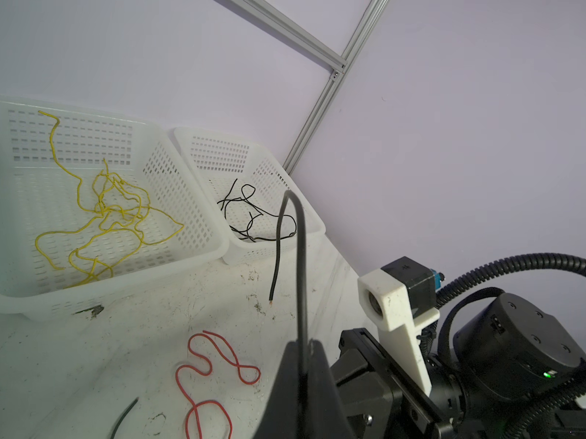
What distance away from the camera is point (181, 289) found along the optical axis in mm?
434

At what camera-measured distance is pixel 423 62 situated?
604 millimetres

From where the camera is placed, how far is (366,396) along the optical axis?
168mm

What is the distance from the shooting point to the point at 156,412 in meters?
0.32

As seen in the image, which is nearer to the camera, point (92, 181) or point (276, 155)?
point (92, 181)

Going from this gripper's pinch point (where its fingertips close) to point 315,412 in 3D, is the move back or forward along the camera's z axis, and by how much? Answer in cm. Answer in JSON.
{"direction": "back", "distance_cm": 3.1}

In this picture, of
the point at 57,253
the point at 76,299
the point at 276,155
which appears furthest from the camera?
the point at 276,155

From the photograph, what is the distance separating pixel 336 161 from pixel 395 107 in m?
0.23

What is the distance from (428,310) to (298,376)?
12.9cm

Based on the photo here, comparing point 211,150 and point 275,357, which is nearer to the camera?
point 275,357

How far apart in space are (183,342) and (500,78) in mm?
778

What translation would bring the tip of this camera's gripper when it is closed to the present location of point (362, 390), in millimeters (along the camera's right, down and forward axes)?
(45, 62, 78)

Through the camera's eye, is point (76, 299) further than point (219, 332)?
No

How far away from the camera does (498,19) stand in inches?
19.74

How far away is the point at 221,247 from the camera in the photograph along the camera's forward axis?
400 millimetres

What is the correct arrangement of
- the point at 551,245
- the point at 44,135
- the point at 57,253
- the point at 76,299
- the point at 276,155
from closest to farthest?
the point at 76,299
the point at 57,253
the point at 44,135
the point at 551,245
the point at 276,155

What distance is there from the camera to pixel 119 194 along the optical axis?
0.49 m

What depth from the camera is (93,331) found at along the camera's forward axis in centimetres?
33.9

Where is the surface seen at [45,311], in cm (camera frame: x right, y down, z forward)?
(-27.6, 9.6, 29.2)

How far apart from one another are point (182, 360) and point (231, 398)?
0.09 m

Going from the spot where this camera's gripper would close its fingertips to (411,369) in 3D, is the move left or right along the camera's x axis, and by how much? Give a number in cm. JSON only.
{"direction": "right", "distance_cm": 8.3}

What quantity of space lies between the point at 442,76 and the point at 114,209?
764 millimetres

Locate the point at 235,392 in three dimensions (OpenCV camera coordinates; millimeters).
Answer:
(-82, 236, 369)

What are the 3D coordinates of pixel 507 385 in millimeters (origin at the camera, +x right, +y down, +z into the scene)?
(154, 111, 171)

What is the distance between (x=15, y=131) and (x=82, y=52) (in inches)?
6.14

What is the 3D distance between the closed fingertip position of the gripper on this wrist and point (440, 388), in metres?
0.16

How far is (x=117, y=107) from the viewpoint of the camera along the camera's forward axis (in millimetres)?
485
